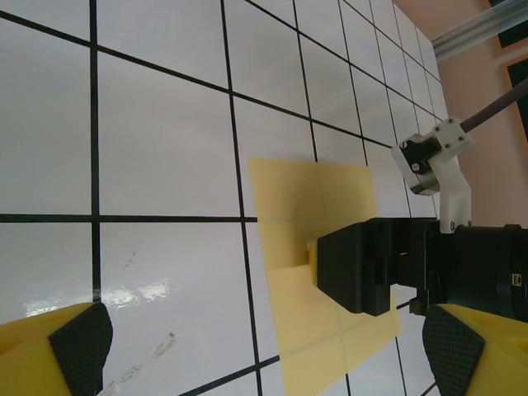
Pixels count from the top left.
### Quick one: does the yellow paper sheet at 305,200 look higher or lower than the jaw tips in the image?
Higher

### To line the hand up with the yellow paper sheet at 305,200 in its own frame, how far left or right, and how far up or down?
Right 3.6cm, down 5.7cm

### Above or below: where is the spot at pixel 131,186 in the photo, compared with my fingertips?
Above

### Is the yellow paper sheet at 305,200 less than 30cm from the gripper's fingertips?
Yes

